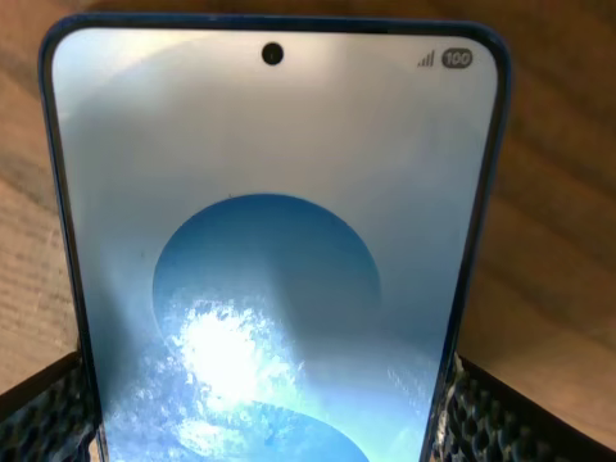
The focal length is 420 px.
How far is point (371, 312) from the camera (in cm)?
8.1
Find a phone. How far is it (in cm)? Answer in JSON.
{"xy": [273, 143], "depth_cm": 7.1}
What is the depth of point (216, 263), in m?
0.078
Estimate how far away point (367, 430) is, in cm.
9.0
